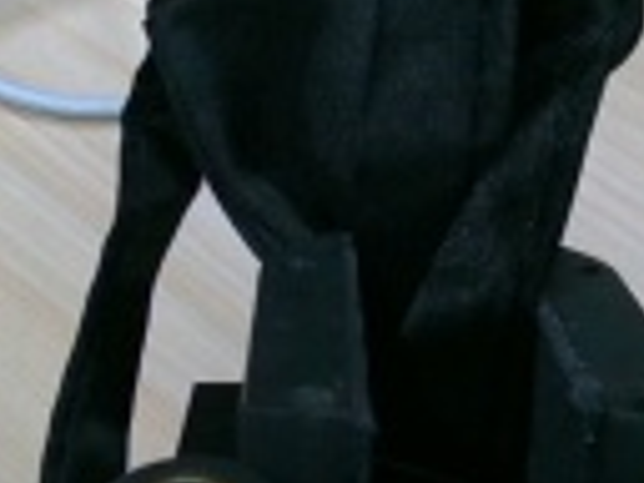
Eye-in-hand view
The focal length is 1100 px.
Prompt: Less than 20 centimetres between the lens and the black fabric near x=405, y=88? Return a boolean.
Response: true

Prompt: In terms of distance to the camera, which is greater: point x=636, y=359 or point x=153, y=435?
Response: point x=153, y=435

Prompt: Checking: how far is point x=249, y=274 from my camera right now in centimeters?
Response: approximately 28.5 centimetres

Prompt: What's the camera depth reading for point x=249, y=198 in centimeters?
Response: approximately 10.4 centimetres

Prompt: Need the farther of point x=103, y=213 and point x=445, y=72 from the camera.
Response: point x=103, y=213

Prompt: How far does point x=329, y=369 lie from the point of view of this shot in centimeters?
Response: approximately 8.1 centimetres

